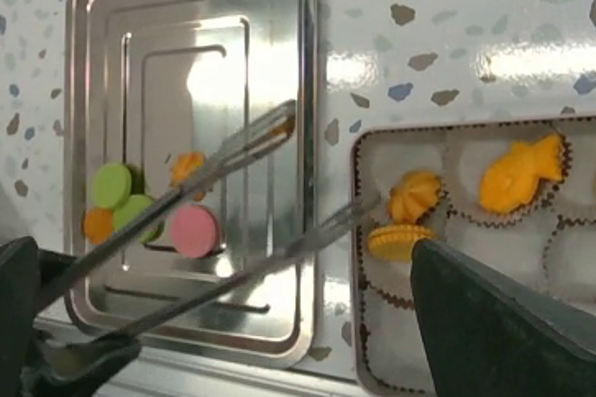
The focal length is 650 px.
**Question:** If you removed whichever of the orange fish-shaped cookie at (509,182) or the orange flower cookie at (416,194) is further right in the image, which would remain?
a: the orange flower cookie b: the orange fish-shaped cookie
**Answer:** a: the orange flower cookie

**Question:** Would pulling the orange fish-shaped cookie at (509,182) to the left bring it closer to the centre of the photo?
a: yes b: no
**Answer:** a: yes

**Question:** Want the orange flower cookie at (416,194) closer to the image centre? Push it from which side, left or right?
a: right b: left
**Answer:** a: right

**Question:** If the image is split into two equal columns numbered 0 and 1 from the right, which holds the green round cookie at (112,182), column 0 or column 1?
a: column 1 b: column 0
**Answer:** a: column 1

